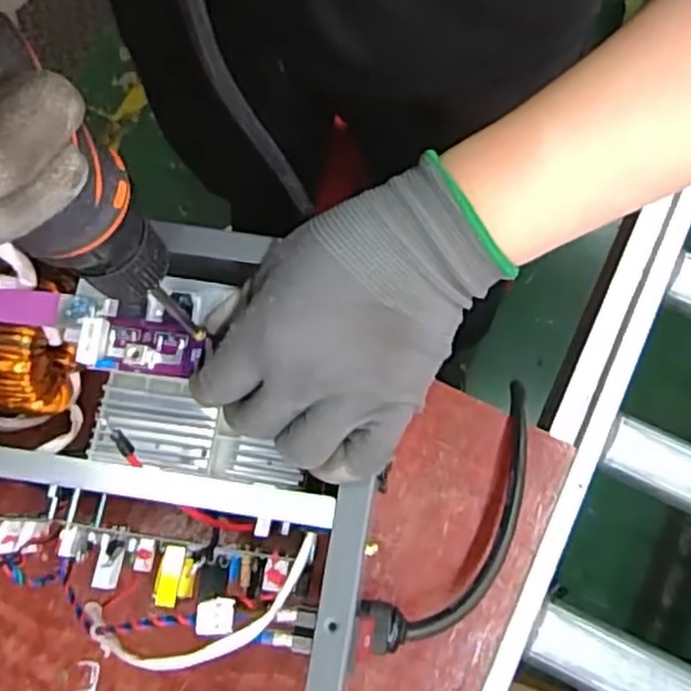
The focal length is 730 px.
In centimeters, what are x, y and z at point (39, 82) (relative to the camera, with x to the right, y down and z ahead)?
(-7.0, -6.0, 16.9)

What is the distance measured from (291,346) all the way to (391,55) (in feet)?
0.725

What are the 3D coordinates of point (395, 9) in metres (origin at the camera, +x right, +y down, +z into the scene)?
(0.028, -0.187, 0.399)

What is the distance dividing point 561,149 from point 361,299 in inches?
3.81

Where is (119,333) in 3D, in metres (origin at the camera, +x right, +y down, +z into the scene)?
(-0.111, -0.006, 0.367)

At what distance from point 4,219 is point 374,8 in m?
0.283

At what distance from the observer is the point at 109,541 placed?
0.419 metres

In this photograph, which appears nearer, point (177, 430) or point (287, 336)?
point (287, 336)

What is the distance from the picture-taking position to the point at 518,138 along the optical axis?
0.926 ft

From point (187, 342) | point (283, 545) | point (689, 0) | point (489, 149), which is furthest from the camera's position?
point (283, 545)

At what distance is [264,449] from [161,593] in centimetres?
9.4

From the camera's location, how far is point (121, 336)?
1.206ft

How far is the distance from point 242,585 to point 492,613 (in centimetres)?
15.9

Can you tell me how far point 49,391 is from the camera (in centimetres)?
42.0

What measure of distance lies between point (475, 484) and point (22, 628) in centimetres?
29.2

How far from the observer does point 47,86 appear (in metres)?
0.169

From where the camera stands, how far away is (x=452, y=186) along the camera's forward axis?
291 mm

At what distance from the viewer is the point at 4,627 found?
46.3 cm

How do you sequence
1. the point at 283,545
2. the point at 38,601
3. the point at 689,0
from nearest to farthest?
the point at 689,0, the point at 283,545, the point at 38,601

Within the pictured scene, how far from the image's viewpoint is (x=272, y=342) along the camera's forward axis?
0.289m

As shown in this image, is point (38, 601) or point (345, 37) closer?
point (345, 37)

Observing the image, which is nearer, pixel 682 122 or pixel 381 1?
pixel 682 122

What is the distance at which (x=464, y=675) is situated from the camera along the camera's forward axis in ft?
1.482
